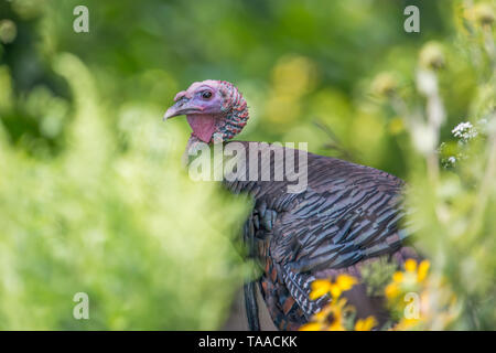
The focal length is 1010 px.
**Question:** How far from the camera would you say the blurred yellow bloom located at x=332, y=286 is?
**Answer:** 1.63 m.

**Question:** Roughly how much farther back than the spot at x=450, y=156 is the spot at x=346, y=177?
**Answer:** 0.29 m.

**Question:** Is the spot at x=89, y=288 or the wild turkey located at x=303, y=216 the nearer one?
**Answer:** The wild turkey located at x=303, y=216.

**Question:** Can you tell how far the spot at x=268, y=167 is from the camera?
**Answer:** 1.90 m.

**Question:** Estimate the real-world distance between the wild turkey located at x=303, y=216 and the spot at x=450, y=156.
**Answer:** 0.34 m.

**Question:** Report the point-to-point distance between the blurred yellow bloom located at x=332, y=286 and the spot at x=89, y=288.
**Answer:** 0.79 m.

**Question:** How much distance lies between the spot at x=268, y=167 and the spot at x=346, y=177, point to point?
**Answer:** 0.16 m.

